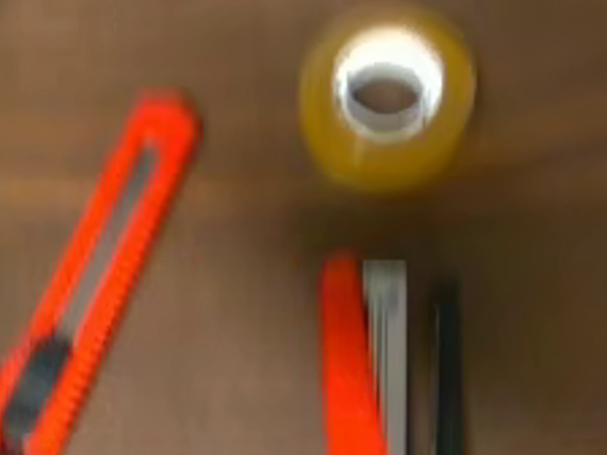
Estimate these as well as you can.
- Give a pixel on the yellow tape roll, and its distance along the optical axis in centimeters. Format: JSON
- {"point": [388, 93], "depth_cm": 31.0}
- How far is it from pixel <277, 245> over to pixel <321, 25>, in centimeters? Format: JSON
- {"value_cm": 8.4}
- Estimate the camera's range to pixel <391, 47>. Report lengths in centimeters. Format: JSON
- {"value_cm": 30.0}
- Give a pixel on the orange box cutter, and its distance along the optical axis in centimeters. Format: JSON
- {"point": [77, 296], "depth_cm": 28.5}
